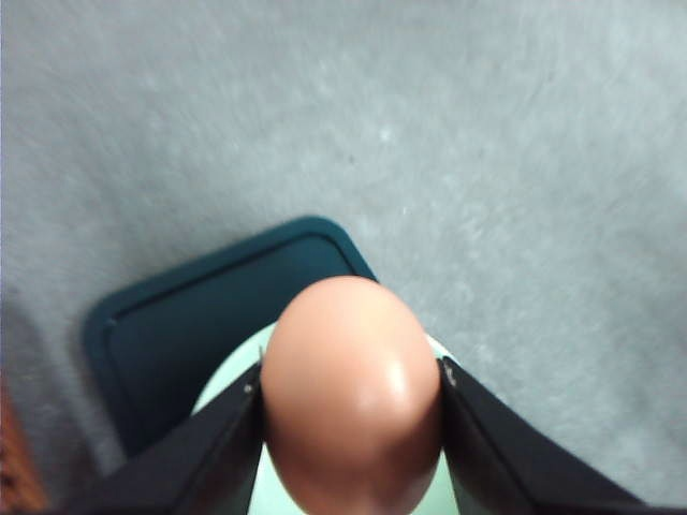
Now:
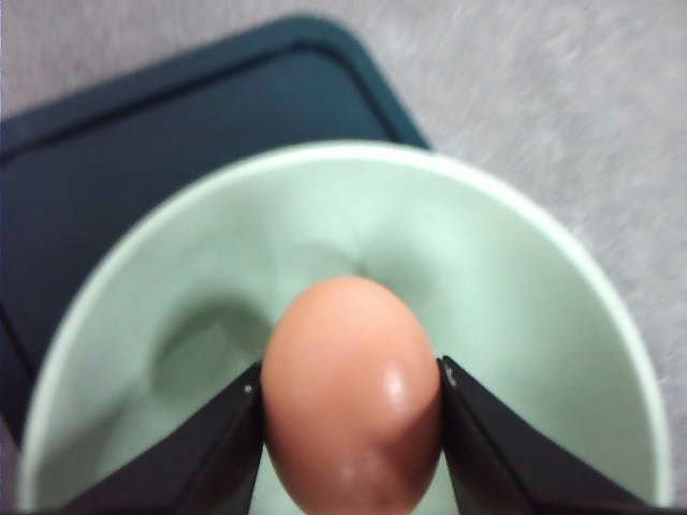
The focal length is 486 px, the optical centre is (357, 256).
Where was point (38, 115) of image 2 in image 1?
[154, 281]
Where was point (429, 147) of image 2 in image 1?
hidden
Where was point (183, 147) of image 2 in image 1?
[237, 298]
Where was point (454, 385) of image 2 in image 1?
on the gripper
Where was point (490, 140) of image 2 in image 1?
[425, 289]
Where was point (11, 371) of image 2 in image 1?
[135, 437]
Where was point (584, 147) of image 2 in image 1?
[486, 293]
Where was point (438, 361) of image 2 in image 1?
on the gripper
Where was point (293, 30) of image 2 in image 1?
[304, 226]
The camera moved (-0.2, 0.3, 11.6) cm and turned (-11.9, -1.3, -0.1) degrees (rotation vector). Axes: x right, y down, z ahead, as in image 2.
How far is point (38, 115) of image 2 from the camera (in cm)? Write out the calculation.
In image 1: (154, 281)
Lens distortion: small
Corrected for the turn = (154, 281) rotated by (11.9, 1.3, 0.1) degrees = (165, 179)
Disparity in x = 165 - 38 = 127 px
Pixels from centre = 165 - 357 = -192 px
Depth = (focal length * move right - pixels from centre * move ahead) / disparity = (486 * (-0.2) - (-192) * 11.6) / 127 = (-97.2 - (-2227.2)) / 127 = 2130 / 127 = 16.8 cm
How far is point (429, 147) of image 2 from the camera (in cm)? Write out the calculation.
In image 1: hidden, so can't triangulate
Depth by eye ~ 19.1 cm
